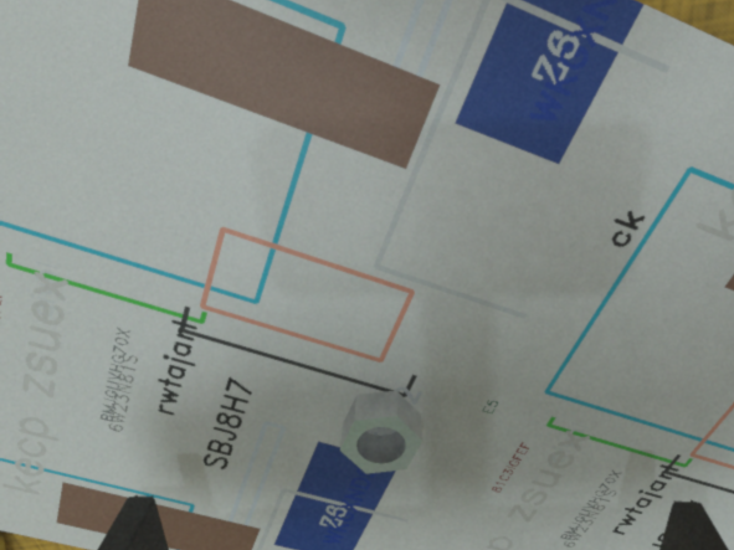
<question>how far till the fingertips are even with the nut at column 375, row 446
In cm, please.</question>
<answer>1.7 cm.</answer>
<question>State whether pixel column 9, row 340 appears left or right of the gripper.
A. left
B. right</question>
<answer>A</answer>
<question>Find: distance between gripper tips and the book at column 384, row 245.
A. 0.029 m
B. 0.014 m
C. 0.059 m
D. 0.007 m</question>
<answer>C</answer>
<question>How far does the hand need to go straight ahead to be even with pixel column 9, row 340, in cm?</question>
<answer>1.7 cm.</answer>
